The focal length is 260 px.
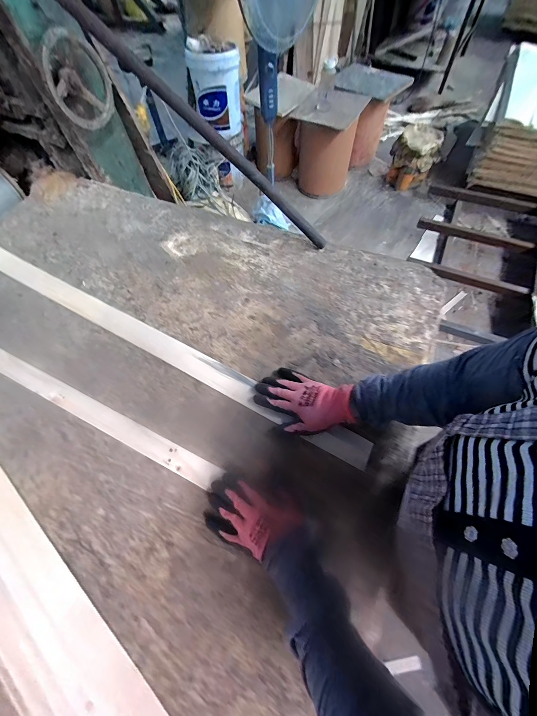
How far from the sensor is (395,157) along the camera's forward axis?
6.616 ft

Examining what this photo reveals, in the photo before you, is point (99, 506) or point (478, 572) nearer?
point (478, 572)

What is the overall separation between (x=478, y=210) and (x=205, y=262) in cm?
230.7

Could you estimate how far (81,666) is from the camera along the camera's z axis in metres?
0.35

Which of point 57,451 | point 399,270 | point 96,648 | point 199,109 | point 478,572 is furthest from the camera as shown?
point 199,109

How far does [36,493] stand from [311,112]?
7.072ft

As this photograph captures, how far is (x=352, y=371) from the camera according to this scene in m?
0.52

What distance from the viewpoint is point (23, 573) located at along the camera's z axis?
0.39m

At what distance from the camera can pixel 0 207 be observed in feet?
2.87

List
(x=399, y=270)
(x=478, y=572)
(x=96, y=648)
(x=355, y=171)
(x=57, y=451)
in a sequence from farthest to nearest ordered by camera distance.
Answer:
(x=355, y=171), (x=399, y=270), (x=57, y=451), (x=96, y=648), (x=478, y=572)

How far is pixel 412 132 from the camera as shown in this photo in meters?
1.81

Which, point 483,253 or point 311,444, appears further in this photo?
point 483,253

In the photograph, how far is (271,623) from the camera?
367 millimetres

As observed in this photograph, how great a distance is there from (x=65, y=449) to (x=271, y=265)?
57.5 centimetres

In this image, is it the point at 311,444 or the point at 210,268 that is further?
the point at 210,268

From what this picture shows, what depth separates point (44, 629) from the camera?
0.36m

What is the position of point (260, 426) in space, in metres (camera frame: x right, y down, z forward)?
(-0.014, 0.125, 0.478)

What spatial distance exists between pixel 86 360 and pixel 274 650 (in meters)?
0.59

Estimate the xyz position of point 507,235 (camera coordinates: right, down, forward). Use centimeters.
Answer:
(167.1, -85.5, 181.4)

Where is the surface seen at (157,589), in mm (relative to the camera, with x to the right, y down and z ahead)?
(-166, 345, 388)

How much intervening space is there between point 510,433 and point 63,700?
60.8 cm

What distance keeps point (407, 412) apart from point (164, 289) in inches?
22.56

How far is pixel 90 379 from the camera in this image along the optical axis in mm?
528
